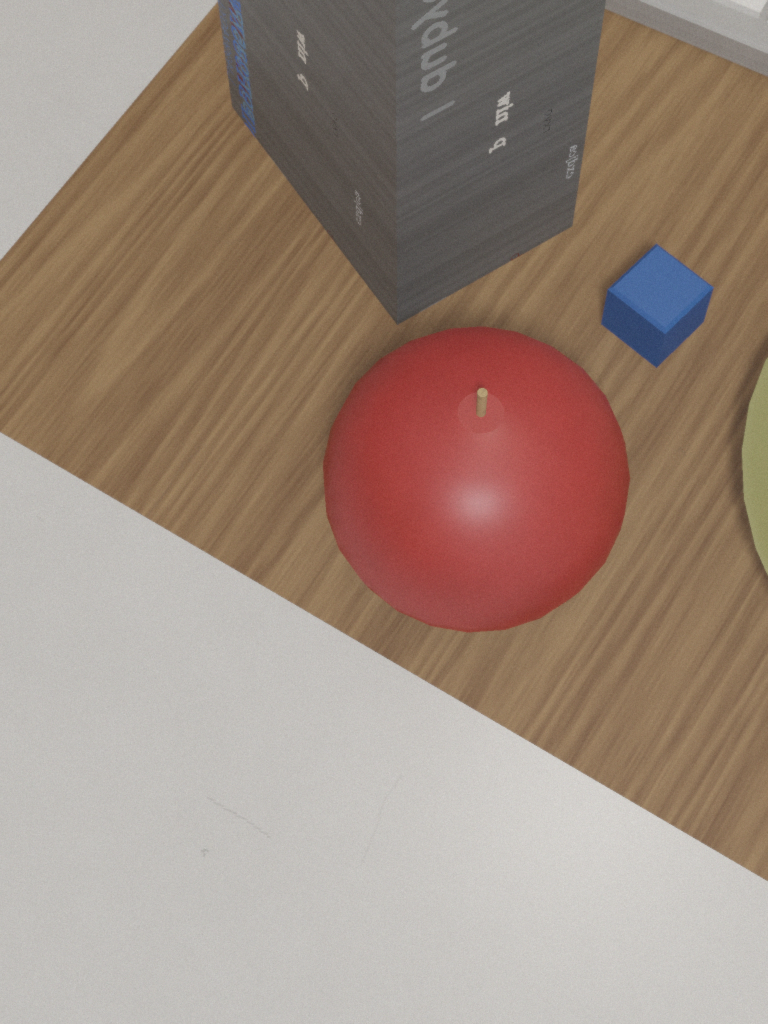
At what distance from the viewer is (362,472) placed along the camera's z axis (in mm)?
457

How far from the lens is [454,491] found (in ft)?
1.462

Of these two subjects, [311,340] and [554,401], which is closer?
[554,401]

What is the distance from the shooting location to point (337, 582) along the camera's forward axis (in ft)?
1.679

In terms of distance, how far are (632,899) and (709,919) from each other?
20 mm

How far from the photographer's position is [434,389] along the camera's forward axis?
45.5 centimetres

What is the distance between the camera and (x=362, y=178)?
1.651ft

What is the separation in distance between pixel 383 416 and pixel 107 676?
0.111 m

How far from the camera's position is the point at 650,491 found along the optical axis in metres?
0.523

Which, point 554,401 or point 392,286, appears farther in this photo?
point 392,286

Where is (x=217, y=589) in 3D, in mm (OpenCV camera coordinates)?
(-47, 22, 512)

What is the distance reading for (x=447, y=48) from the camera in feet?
1.457

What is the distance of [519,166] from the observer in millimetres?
511

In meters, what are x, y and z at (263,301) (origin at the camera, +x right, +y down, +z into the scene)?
(-0.036, -0.063, 0.551)

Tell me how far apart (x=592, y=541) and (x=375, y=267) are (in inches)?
4.80

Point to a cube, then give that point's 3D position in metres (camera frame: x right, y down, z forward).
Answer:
(656, 305), at (0.078, -0.059, 0.524)

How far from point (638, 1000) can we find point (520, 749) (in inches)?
2.82
